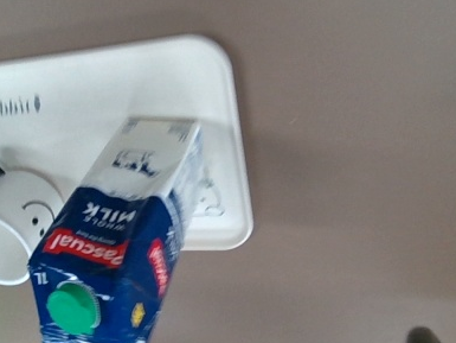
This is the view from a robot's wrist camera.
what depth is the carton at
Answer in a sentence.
That's 0.279 m.
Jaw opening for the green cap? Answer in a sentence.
I'd estimate 0.033 m.
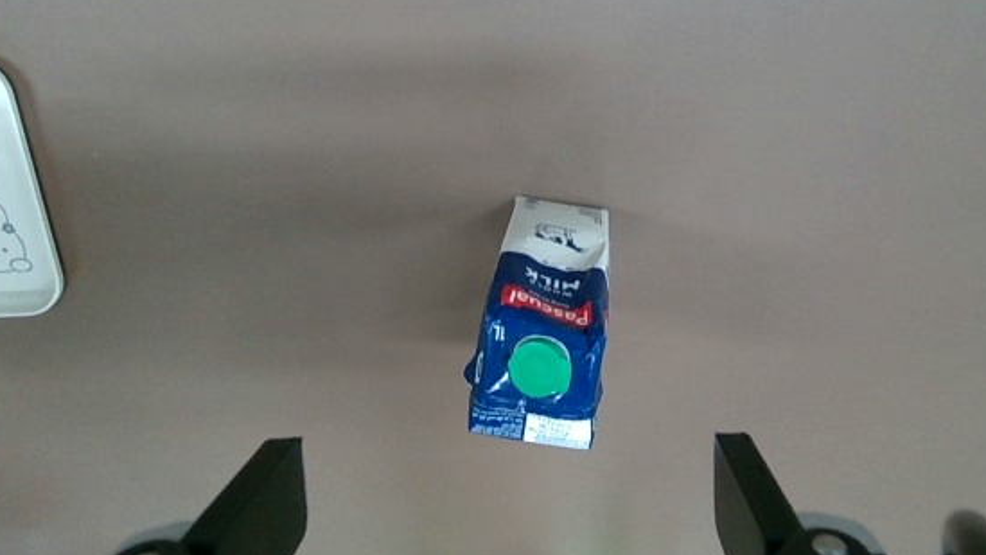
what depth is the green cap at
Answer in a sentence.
That's 0.375 m.
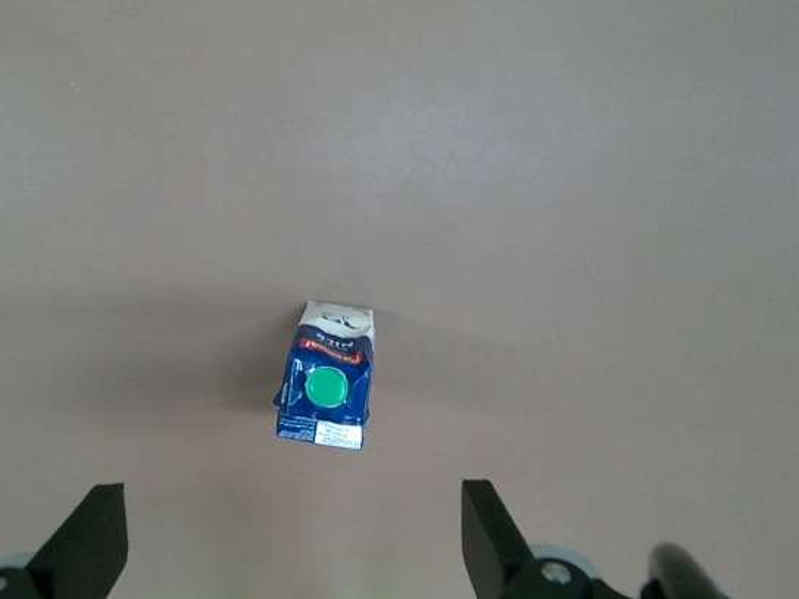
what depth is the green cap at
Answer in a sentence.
That's 0.453 m.
